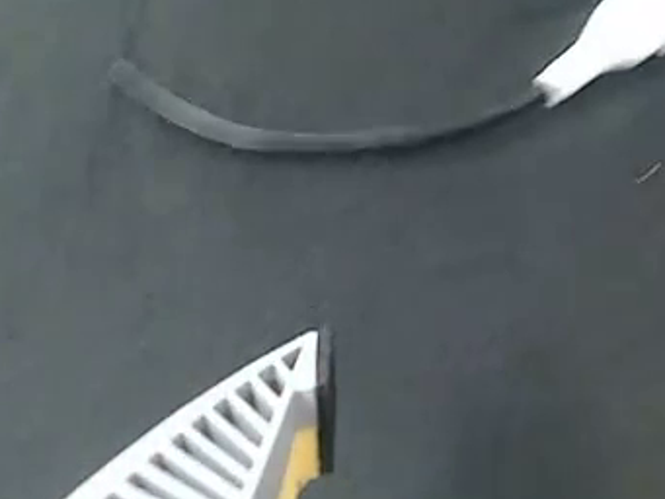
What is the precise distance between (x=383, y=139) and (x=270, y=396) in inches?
5.08

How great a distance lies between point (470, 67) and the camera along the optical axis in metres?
0.240

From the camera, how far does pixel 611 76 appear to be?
234 millimetres

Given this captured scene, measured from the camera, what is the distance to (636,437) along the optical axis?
0.614 feet

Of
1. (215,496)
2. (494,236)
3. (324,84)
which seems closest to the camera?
(215,496)

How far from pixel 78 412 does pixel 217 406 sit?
102 millimetres

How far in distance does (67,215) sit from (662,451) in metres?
0.152

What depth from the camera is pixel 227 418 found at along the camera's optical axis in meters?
0.114

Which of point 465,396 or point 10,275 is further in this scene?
point 10,275

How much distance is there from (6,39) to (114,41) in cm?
3.2

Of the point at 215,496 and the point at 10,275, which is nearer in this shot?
the point at 215,496

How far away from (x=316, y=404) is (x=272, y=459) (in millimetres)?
15

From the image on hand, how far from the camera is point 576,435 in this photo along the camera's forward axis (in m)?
0.188

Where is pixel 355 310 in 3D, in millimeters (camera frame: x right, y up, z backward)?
(5, -14, -208)

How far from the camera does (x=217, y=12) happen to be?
25.9 cm

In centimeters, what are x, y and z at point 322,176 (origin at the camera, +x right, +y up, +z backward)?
(-0.3, 1.9, -22.8)

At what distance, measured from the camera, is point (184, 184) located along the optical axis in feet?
0.758

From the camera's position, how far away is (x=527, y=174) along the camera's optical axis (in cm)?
22.2

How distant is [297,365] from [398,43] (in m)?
0.149

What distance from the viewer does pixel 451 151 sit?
0.746ft

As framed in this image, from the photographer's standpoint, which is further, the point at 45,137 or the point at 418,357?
the point at 45,137

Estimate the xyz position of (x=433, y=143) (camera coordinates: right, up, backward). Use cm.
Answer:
(2.6, 2.8, -22.9)

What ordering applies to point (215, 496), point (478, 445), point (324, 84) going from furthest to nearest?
point (324, 84) → point (478, 445) → point (215, 496)
